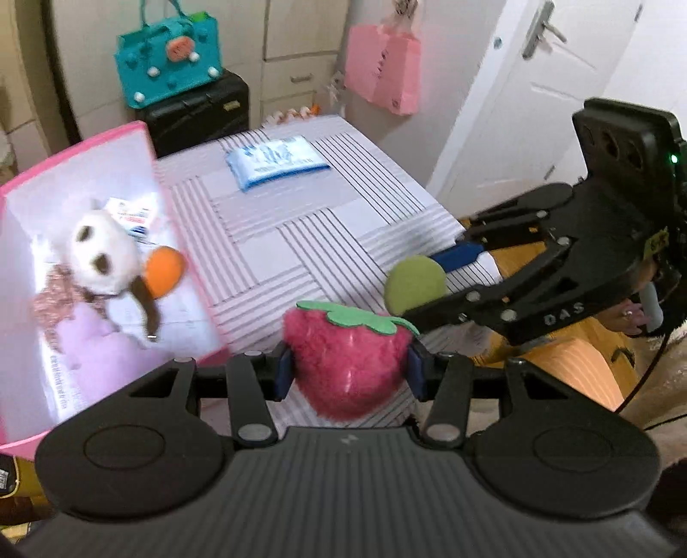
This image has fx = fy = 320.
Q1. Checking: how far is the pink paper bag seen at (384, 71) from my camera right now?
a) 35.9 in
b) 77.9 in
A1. a

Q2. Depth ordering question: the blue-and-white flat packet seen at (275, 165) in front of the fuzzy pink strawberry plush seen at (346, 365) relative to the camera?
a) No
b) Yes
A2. a

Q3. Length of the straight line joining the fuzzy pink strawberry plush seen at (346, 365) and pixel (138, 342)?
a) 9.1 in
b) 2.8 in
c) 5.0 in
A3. a

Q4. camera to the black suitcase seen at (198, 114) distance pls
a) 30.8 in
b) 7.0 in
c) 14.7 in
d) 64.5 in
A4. a

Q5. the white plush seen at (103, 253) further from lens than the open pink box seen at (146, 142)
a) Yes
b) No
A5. b

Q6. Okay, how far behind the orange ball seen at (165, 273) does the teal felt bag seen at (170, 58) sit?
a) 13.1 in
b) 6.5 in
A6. a

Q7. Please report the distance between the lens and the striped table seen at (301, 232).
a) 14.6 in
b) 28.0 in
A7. a

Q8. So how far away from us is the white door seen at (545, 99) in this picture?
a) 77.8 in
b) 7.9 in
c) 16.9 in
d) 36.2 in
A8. d

